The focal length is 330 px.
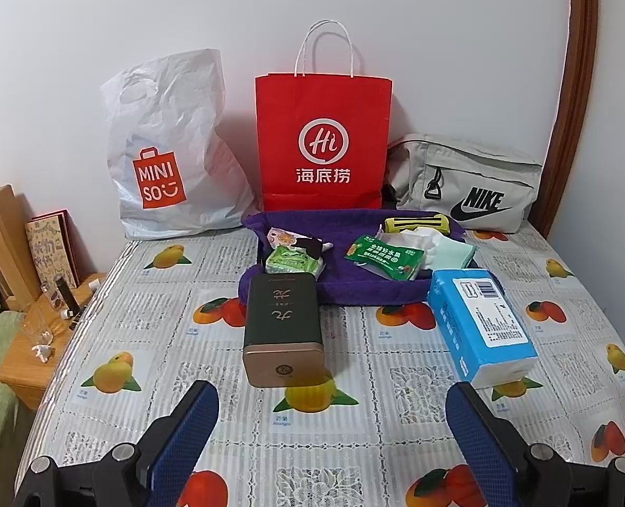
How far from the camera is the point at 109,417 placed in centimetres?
27.6

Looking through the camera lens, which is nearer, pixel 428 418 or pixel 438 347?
pixel 428 418

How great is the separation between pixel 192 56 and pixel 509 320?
55.8 cm

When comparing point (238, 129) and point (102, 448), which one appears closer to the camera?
point (102, 448)

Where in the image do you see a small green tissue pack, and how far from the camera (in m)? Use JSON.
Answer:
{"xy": [294, 262], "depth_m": 0.456}

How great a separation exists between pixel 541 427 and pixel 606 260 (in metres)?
0.527

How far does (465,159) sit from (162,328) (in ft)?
1.944

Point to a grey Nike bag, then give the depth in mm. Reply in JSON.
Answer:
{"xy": [470, 184], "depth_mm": 568}

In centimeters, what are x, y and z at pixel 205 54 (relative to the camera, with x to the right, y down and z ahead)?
(-16.2, -30.5, 40.5)

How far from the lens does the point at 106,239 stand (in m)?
0.742

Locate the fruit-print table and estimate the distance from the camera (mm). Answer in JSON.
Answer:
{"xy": [327, 486], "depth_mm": 237}

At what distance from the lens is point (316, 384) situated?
0.330 metres

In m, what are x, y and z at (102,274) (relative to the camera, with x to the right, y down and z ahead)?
(-0.590, 0.038, 0.778)

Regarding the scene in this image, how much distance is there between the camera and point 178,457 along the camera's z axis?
0.241ft

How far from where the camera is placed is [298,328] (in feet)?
1.044

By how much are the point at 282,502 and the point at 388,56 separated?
2.407 ft

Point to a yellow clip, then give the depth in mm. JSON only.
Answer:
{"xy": [417, 222], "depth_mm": 503}

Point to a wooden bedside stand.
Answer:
(22,363)

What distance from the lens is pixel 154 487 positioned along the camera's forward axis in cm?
5.7

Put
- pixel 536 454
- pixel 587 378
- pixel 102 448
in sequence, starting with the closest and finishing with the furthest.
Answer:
pixel 536 454 < pixel 102 448 < pixel 587 378

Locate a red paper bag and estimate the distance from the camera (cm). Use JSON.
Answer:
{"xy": [322, 142], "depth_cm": 54.4}

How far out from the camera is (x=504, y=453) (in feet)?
0.204

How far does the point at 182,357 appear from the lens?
1.163 feet
